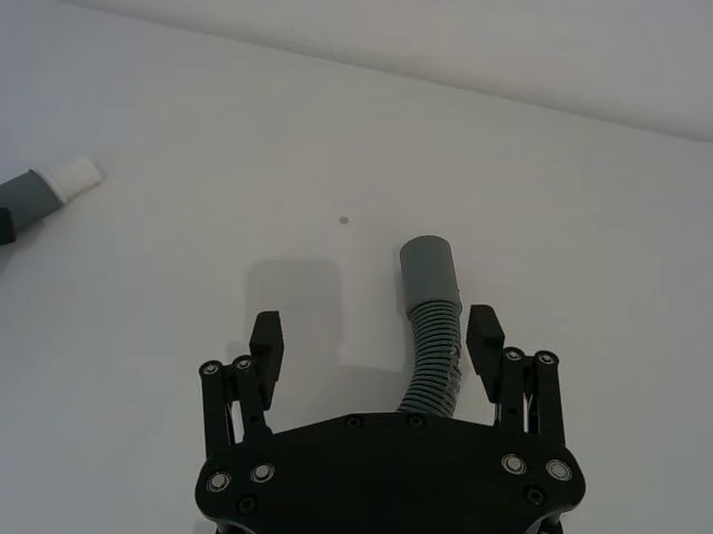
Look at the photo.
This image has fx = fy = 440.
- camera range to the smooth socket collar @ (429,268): 201 millimetres
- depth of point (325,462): 102 millimetres
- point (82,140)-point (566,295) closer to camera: Point (566,295)
